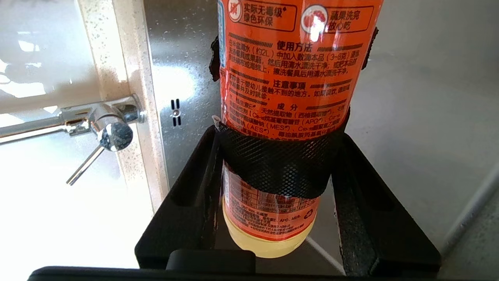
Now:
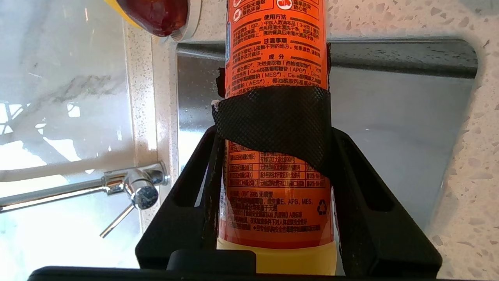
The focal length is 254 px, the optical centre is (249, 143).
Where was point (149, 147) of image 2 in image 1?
[118, 78]
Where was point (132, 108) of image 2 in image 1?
[85, 24]
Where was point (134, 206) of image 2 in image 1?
[105, 148]
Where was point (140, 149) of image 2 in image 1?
[106, 80]
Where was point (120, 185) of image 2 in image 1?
[83, 123]
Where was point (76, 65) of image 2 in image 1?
out of view
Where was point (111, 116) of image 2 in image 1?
[59, 35]
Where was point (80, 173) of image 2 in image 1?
[33, 110]
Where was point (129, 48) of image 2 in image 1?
out of view
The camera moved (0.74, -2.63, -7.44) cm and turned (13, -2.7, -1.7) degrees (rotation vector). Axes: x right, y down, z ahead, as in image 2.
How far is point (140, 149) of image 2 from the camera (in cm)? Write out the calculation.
In image 1: (106, 80)
Lens distortion: small
With the camera's turn undone = (106, 80) rotated by (-13, 2.7, 1.7) degrees = (126, 136)
Shift in x = 126 - 140 = -14 px
Pixels from centre = 126 - 249 = -123 px
Depth = (focal length × move right - pixels from centre × move ahead) / shift = (254 × 0.74 - (-123) × (-7.44)) / (-14) = (187.96 - 915.12) / (-14) = -727.16 / (-14) = 51.9 cm
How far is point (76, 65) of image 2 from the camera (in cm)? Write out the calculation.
In image 1: out of view, so can't triangulate
Depth by eye ≈ 42.6 cm
